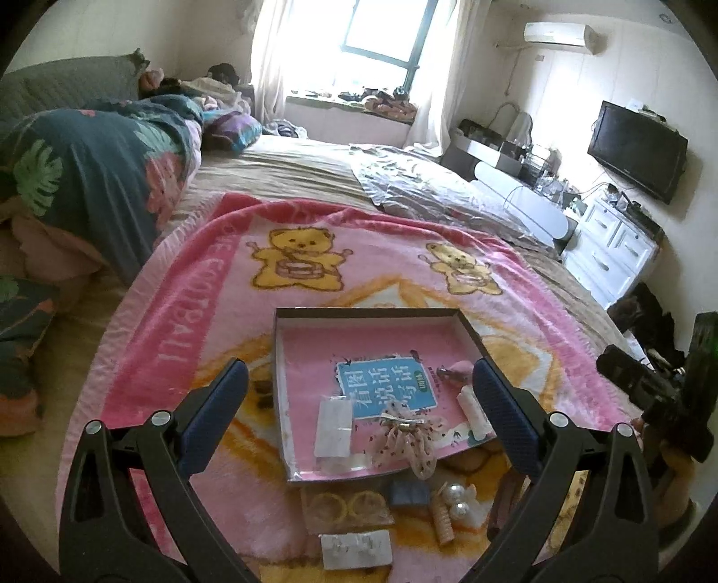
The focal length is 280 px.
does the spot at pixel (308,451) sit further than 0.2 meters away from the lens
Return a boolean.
true
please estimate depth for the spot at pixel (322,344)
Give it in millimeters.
about 372 millimeters
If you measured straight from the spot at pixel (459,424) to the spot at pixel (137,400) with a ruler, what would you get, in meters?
about 0.409 meters
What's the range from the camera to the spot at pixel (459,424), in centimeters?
about 31.2 centimeters
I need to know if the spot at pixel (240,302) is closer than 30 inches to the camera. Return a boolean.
true
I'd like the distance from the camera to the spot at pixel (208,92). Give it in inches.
about 57.6 inches
